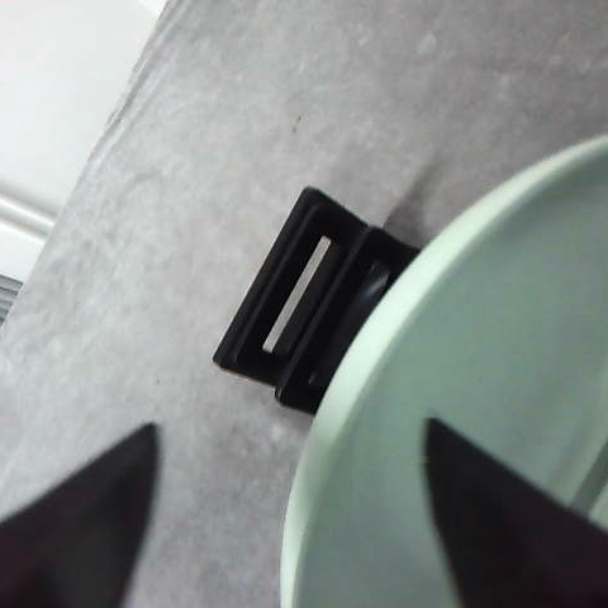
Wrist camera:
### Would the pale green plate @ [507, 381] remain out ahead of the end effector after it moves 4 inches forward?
No

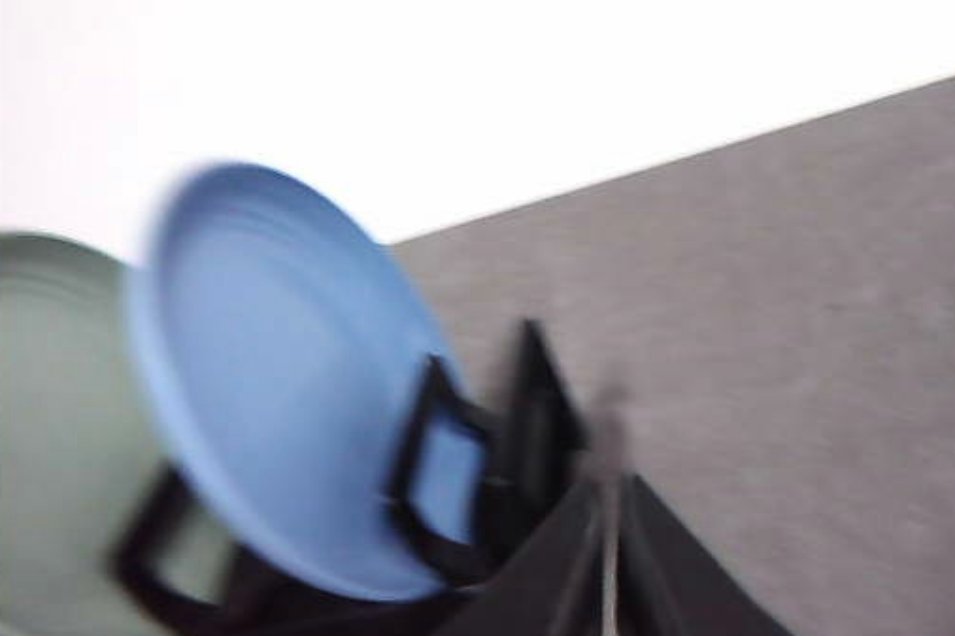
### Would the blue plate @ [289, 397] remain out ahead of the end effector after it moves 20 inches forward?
No

